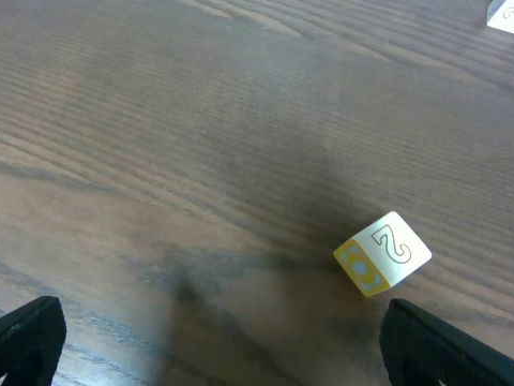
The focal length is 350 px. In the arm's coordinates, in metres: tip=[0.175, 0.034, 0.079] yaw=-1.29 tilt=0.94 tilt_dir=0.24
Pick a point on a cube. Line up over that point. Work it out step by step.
Cube: pixel (384, 252)
Where the gripper would land: (206, 343)
Gap right in the image ≈ 0.086 m
Gap up in the image ≈ 0.040 m
Image right, in the arm's axes = (cos(yaw), sin(yaw)) = (cos(-1.29), sin(-1.29)) = (0.277, -0.961)
Image up, in the arm's axes = (-sin(yaw), cos(yaw)) = (0.961, 0.277)
Move = gap right × image right + gap up × image up = 0.086 × (0.277, -0.961) + 0.040 × (0.961, 0.277) = (0.062, -0.072) m
New position = tip + move = (0.175, 0.034) + (0.062, -0.072) = (0.237, -0.038) m
Distance to move = √(0.062² + (-0.072)²) = 0.095 m
Lined up already (within 0.02 m)? 0.095 ≥ 0.02, so no
